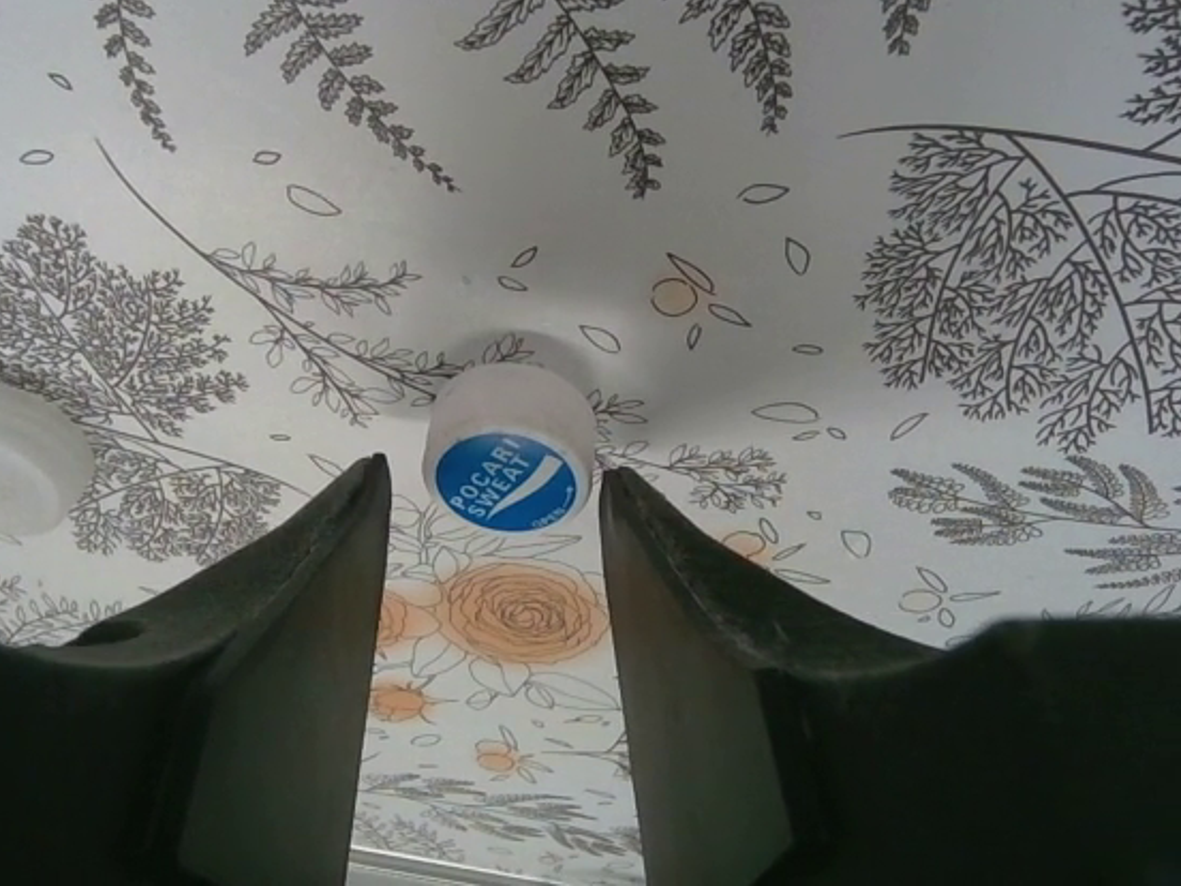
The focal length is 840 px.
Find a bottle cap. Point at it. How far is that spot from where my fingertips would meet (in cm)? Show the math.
Where the fingertips would meet: pixel (492, 477), depth ≈ 14.9 cm
Bottle cap: pixel (514, 431), depth ≈ 12.9 cm
Ahead = object depth − fingertip depth = 12.9 − 14.9 = -2.0 cm
Right of the fingertips ≈ 0.4 cm
Down from the fingertips ≈ -1.0 cm
Straight-line distance = √(ahead² + right² + down²) = √((-2.0)² + 0.4² + (-1.0)²) = 2.3 cm
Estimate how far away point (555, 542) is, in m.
0.175
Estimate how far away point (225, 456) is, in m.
0.170
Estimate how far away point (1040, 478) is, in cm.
15.1
